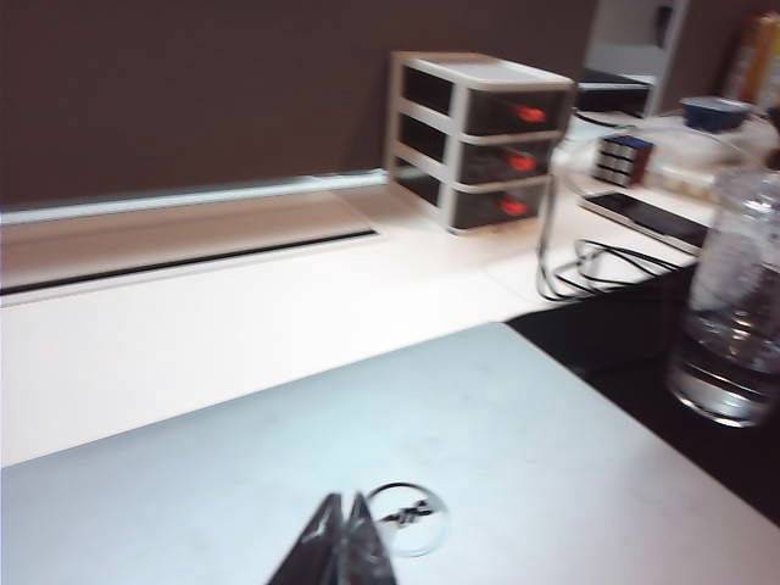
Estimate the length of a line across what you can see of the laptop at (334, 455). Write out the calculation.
Actual span ≈ 32.7 cm
Opposite edges: (51, 455), (679, 455)
Apparent span = 679 - 51 = 628 px
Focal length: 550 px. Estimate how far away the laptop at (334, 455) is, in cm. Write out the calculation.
Distance = focal length * actual span / apparent span = 550 * 32.7 / 628 = 28.6 cm
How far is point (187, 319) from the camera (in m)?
0.414
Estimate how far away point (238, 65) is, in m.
0.549
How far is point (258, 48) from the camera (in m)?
0.552
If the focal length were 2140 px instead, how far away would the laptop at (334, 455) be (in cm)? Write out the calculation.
Distance = focal length * actual span / apparent span = 2140 * 32.7 / 628 = 111.4 cm
